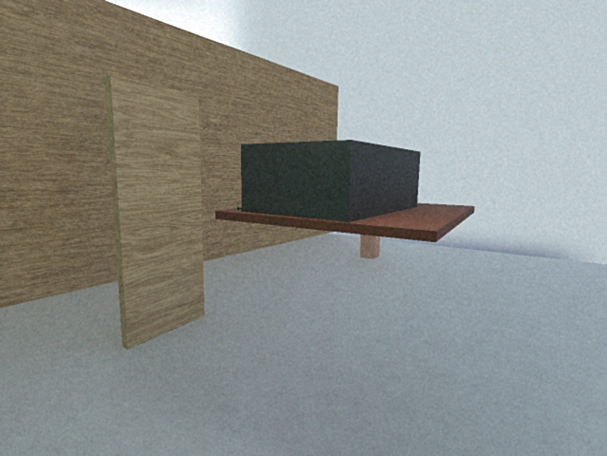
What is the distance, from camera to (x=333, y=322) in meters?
2.619

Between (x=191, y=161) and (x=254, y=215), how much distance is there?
149.1 cm

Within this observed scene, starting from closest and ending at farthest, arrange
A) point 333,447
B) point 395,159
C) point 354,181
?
point 354,181
point 395,159
point 333,447

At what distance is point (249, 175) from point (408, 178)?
0.593 m

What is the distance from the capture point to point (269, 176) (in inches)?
44.68

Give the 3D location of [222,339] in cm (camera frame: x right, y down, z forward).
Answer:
(-51.6, 71.0, 233.0)

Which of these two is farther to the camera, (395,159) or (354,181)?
(395,159)

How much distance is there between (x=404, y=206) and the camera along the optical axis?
53.54 inches

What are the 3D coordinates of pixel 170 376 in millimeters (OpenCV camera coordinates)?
(-694, 773, 1905)

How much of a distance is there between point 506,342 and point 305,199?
6.556 ft

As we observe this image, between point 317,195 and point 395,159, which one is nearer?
point 317,195

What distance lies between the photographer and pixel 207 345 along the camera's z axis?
2251mm

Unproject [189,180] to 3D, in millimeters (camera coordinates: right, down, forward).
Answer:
(-769, -322, 2463)

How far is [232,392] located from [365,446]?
2.229 feet

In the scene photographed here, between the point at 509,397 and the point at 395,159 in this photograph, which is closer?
the point at 395,159

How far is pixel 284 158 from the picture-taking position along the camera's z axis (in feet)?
3.595

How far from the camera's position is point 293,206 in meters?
1.097

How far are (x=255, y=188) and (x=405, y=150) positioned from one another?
1.827 feet

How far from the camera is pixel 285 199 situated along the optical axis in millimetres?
1112

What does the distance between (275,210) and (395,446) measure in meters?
1.063

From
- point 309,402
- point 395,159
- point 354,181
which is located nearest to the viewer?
point 354,181

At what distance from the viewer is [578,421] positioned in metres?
1.605

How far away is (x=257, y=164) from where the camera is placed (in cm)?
115.8
